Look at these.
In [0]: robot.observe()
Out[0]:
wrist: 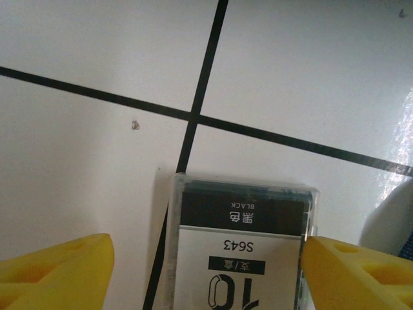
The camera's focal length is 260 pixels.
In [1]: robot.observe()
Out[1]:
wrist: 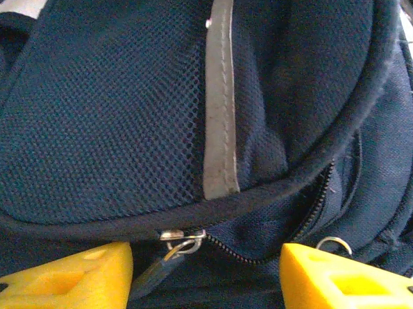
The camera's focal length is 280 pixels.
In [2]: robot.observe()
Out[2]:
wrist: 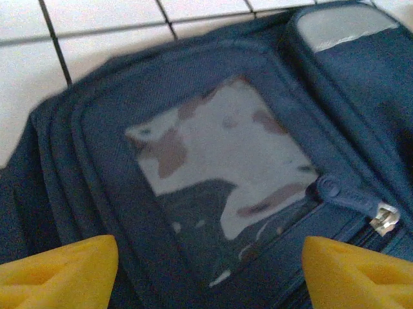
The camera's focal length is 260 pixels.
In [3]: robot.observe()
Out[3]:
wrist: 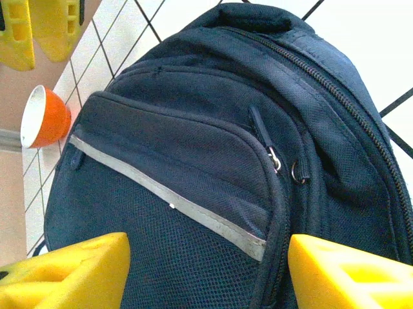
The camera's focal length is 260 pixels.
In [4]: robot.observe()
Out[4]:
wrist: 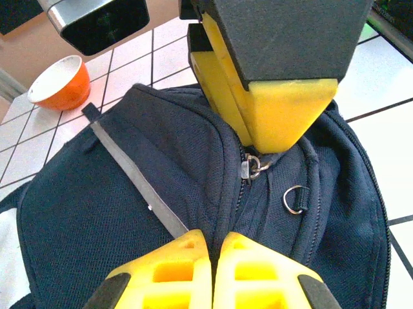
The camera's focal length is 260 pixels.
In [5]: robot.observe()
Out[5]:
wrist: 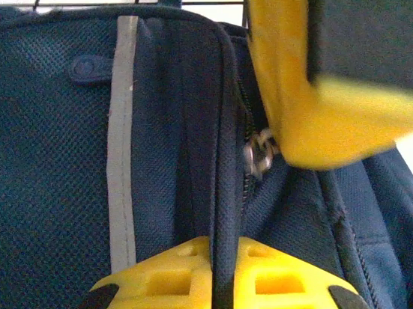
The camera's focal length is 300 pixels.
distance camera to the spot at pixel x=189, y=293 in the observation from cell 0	9.8 cm
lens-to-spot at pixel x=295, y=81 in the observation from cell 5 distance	6.4 cm
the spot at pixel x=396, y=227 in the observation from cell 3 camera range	11.5 cm
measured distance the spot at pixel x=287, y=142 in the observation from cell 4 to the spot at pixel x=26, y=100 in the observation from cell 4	67.6 cm
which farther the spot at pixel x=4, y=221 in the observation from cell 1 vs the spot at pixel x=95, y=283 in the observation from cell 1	The spot at pixel x=4, y=221 in the observation from cell 1
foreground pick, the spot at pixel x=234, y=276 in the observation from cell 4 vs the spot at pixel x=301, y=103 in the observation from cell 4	The spot at pixel x=234, y=276 in the observation from cell 4
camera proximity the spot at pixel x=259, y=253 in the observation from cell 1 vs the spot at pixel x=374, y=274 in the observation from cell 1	The spot at pixel x=374, y=274 in the observation from cell 1
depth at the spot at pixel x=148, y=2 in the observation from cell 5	26.9 cm
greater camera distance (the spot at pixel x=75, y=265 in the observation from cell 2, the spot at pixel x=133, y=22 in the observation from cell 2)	The spot at pixel x=133, y=22 in the observation from cell 2
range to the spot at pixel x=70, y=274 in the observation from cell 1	7.0 cm
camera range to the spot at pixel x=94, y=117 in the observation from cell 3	23.0 cm
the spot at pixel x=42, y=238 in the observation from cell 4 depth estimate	18.0 cm
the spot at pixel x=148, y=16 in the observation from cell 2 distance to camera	23.6 cm
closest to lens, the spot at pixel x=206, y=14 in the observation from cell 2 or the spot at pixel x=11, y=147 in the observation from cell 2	The spot at pixel x=11, y=147 in the observation from cell 2
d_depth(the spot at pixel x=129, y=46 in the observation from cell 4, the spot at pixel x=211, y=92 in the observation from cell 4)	38.6 cm
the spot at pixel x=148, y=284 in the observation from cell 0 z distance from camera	11.0 cm
